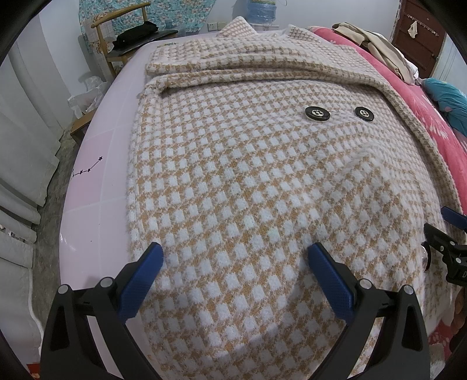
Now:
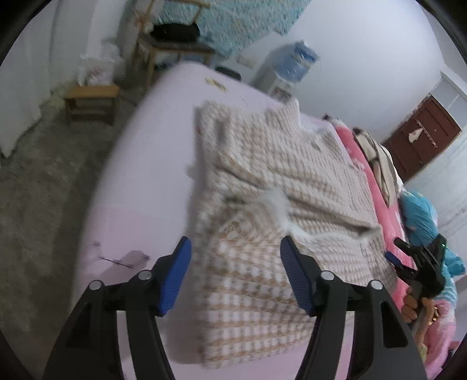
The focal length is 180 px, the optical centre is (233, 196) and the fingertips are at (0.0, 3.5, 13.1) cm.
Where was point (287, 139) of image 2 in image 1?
[227, 39]
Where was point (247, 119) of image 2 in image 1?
[179, 43]
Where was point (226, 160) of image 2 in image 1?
[152, 67]
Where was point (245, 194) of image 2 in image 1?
[174, 79]
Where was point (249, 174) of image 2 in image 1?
[176, 66]
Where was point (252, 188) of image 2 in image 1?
[183, 73]
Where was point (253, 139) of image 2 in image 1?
[185, 50]
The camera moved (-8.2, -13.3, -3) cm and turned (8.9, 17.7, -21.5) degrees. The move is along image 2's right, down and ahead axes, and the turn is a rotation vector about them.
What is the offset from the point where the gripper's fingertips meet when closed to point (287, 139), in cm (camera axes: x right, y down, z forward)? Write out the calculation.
Same point in image 1: (227, 39)
Lens distortion: too large to triangulate
Estimated depth: about 29.1 cm
Right of the camera: about 9.3 cm
Down from the camera: about -9.8 cm
Offset = (right, down, depth) - fingertips = (9.3, -9.8, 29.1) - (0.0, 3.5, 13.1) = (9.3, -13.3, 16.0) cm
Between the fingers? no
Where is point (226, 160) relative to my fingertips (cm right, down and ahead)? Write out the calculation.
Same point in image 1: (152, 67)
Lens distortion: too large to triangulate
Estimated depth: about 19.6 cm
Right of the camera = (x - centre x) * depth / focal length = (226 - 233) * 19.6 / 180 = -0.8 cm
Down from the camera = (y - centre y) * depth / focal length = (160 - 196) * 19.6 / 180 = -3.9 cm
Offset = (right, down, depth) - fingertips = (-0.8, -3.9, 19.6) - (0.0, 3.5, 13.1) = (-0.8, -7.4, 6.5) cm
Between the fingers? no
